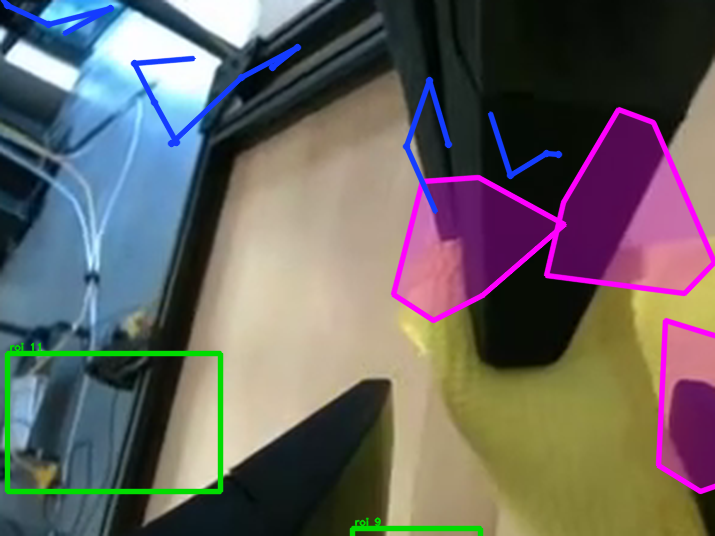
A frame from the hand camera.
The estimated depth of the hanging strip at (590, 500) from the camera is 10.1 cm.
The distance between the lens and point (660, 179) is 27.6 cm.
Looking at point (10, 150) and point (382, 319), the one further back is point (10, 150).
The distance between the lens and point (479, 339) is 10.9 cm.
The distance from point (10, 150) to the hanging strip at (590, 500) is 479.0 cm.
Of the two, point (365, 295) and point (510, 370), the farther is point (365, 295).
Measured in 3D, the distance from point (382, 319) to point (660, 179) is 15.3 cm.
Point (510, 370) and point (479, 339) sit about 0.6 cm from each other.
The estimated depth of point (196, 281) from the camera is 55.7 cm.
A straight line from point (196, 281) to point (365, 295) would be 19.6 cm long.
